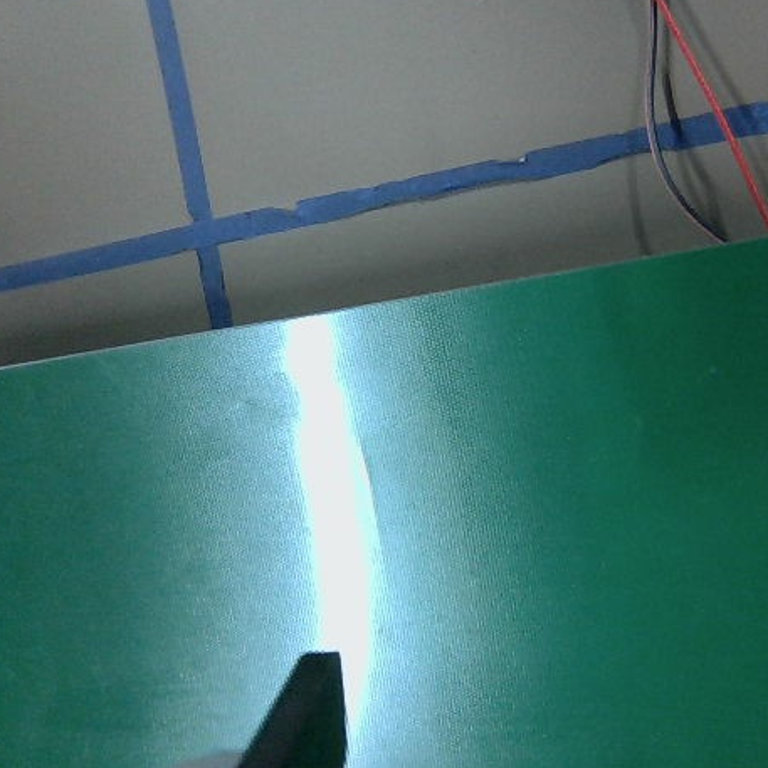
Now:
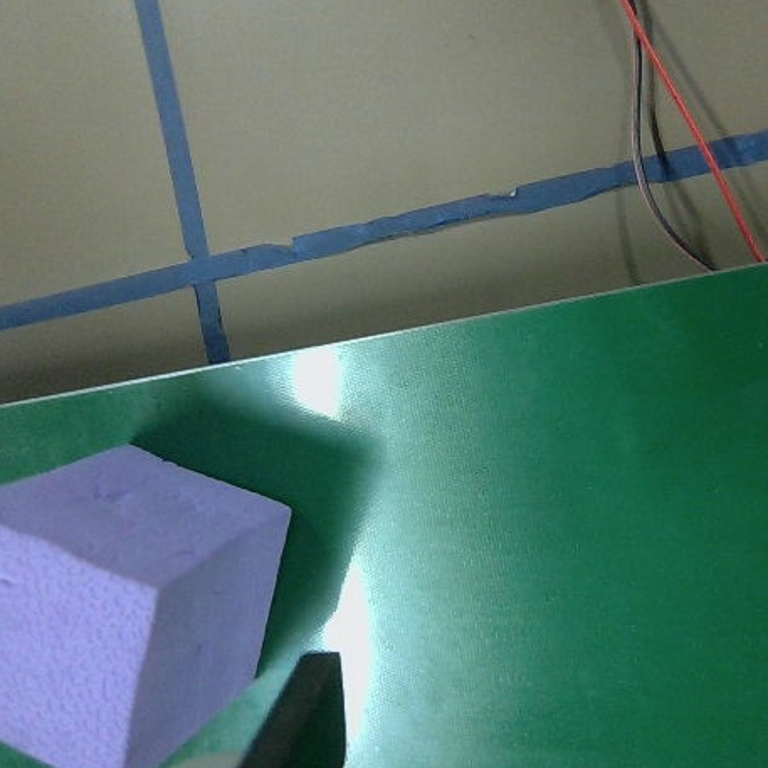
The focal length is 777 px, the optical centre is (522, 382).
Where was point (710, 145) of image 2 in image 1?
[725, 112]
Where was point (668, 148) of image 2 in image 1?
[682, 115]
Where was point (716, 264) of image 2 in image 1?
[729, 236]
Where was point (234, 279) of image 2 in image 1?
[237, 243]
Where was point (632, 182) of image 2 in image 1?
[645, 149]
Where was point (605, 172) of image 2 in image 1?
[617, 139]
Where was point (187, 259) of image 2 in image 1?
[189, 222]
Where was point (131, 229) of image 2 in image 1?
[133, 190]
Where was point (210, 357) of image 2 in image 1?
[214, 321]
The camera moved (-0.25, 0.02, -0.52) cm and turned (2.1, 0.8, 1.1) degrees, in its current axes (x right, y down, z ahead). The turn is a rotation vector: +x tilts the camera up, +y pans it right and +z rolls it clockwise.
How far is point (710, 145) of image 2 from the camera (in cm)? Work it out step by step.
Same point in image 1: (725, 112)
Lens distortion: small
Without the rotation = (725, 112) rotated by (-2.1, -0.8, -1.1) degrees = (706, 141)
Parallax in x = 706 - 710 = -4 px, too small to triangulate
Depth ≈ 26.2 cm
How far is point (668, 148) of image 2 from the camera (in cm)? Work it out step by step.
Same point in image 1: (682, 115)
Lens distortion: small
Without the rotation = (682, 115) rotated by (-2.1, -0.8, -1.1) degrees = (664, 144)
Parallax in x = 664 - 668 = -4 px, too small to triangulate
Depth ≈ 26.5 cm
